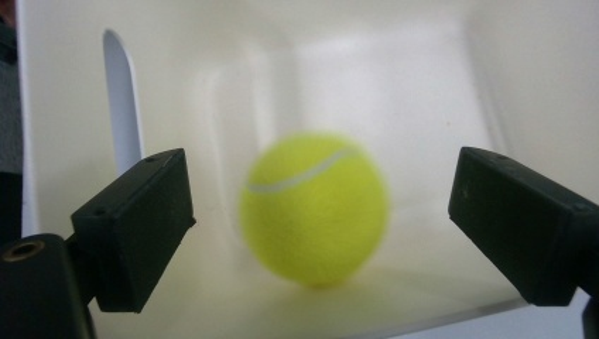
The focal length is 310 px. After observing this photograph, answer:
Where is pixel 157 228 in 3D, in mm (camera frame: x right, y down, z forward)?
(-36, 15, 77)

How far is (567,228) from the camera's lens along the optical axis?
0.213 ft

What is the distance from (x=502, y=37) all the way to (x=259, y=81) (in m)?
0.184

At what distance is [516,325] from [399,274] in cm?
8.8

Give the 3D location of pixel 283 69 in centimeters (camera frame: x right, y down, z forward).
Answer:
(-1.2, -7.8, 24.1)

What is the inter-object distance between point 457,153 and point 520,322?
0.127 meters

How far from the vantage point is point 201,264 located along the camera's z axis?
21.5cm

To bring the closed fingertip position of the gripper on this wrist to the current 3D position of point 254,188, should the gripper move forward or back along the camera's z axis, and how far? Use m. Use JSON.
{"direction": "forward", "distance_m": 0.114}

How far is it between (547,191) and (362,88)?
18.4 centimetres

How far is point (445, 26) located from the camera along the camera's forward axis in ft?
0.807

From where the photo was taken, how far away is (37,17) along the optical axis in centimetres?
9.5

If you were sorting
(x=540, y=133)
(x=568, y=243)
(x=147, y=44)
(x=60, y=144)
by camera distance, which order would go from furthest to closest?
(x=540, y=133) > (x=147, y=44) > (x=60, y=144) > (x=568, y=243)

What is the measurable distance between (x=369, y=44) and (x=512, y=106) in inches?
4.57

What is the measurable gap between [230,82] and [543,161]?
229 millimetres

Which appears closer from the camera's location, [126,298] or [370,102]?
[126,298]

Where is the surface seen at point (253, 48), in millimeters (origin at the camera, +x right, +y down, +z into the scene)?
(-35, -92, 235)

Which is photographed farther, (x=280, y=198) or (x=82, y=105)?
(x=280, y=198)

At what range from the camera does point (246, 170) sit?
0.758 ft

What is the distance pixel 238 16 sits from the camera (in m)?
0.207

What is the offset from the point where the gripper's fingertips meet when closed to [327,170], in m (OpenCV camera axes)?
(0.012, -0.006, 0.115)

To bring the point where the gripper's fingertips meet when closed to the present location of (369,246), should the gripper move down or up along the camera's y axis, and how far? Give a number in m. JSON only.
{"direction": "down", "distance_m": 0.049}

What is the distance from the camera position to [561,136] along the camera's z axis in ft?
0.635

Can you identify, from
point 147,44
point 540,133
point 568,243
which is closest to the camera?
point 568,243

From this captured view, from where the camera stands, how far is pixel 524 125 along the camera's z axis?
217mm

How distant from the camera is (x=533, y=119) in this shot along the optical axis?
0.692ft

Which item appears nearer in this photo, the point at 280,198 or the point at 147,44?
the point at 147,44

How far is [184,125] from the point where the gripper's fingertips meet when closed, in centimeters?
13.1
